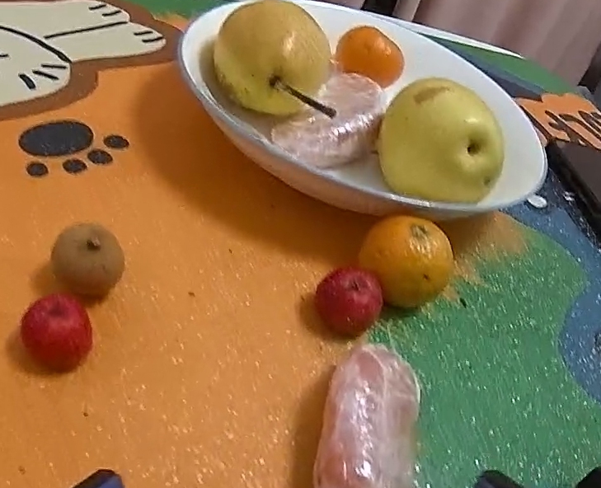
Based on this photo, what's the distance between the point at (13,211) and the point at (96,180)? (in inches) Leave out the unit. -> 1.7
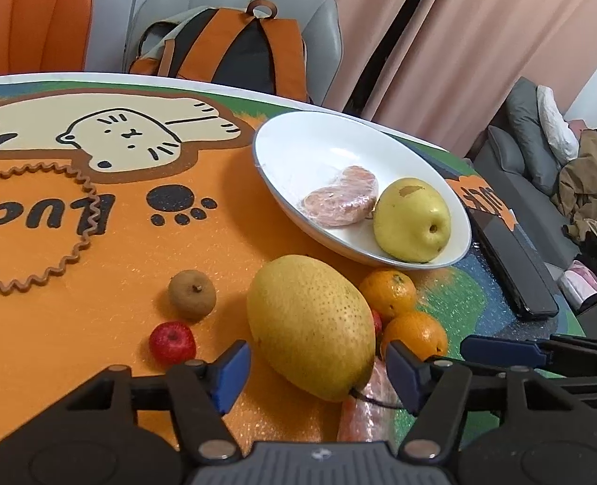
Based on this photo, what's the distance between the point at (516,80) and the point at (587,210)? (in inches) Leave out the unit. -> 33.9
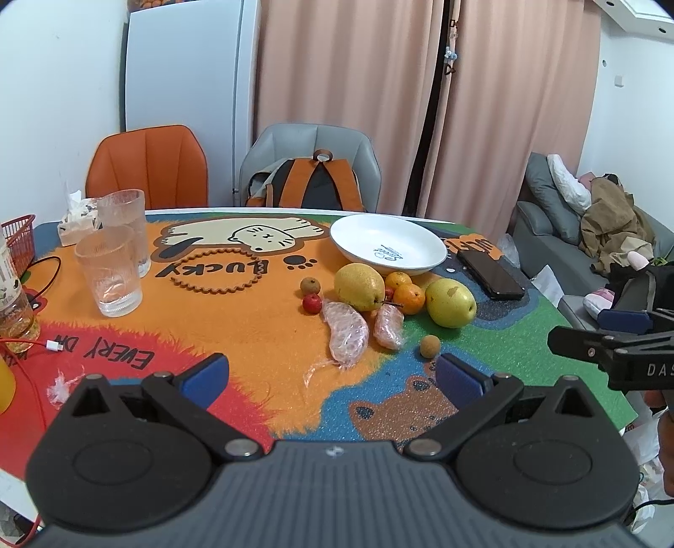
Based on this photo, what's the distance between the point at (367,149) and the point at (145,233)? (in inches) Leave out the unit. -> 31.8
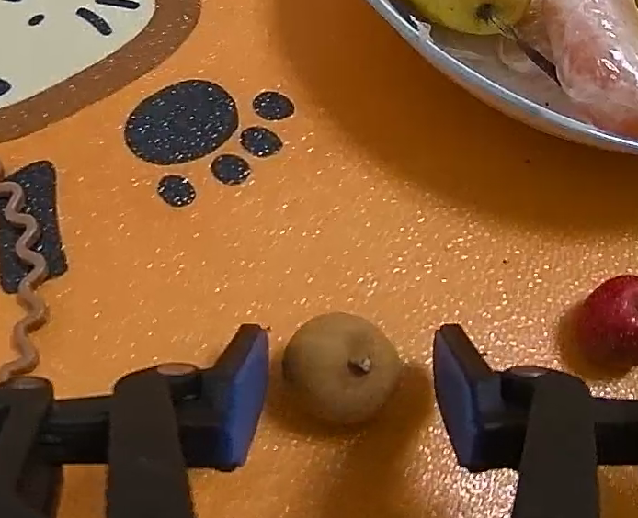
Based on this photo, what's the distance between the point at (423,79) and the point at (39,288)? (in inches) Leave out the unit. -> 5.6
